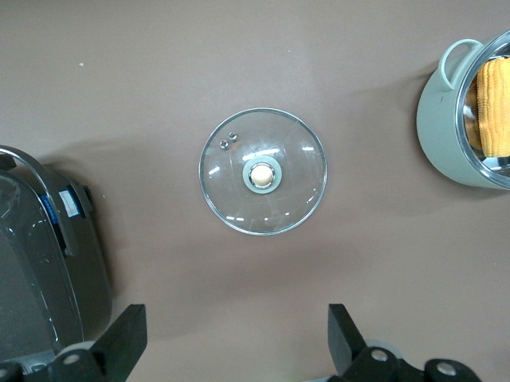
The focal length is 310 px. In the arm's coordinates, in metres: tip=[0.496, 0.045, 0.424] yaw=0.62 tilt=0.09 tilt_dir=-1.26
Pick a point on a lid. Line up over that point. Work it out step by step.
Lid: pixel (263, 167)
Going straight down, the gripper lands at: (258, 189)
Offset right in the image ≈ 0.010 m
Offset up in the image ≈ 0.042 m
Image right, in the arm's axes = (cos(yaw), sin(yaw)) = (cos(0.62), sin(0.62)) = (0.814, 0.581)
Image up, in the arm's axes = (-sin(yaw), cos(yaw)) = (-0.581, 0.814)
Move = offset right × image right + offset up × image up = 0.010 × (0.814, 0.581) + 0.042 × (-0.581, 0.814) = (-0.016, 0.040) m
Goal = tip + move = (0.496, 0.045) + (-0.016, 0.040) = (0.480, 0.085) m
Distance to move = √((-0.016)² + 0.040²) = 0.043 m
Already lined up (within 0.02 m)? 0.043 ≥ 0.02, so no
